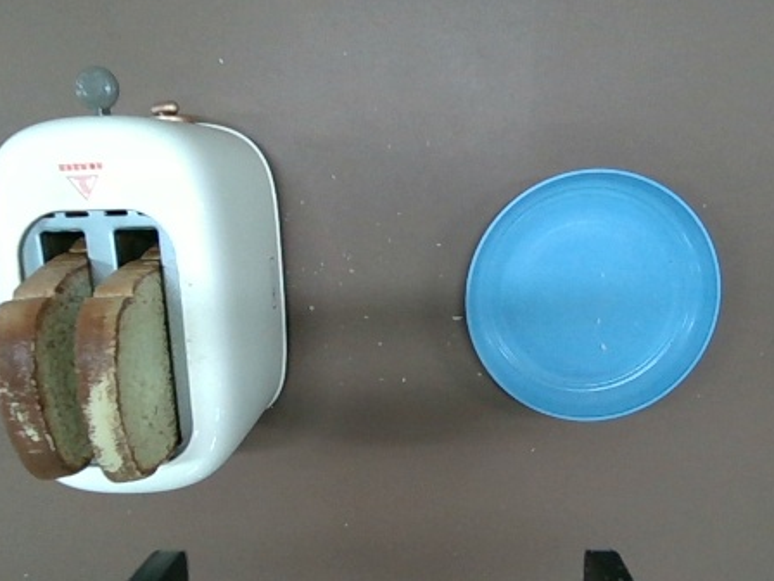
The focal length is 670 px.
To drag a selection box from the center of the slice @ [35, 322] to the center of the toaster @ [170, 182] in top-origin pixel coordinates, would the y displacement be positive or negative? negative
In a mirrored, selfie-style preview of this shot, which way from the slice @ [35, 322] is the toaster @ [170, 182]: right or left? left
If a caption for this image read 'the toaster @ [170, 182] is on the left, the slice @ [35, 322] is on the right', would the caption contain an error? yes
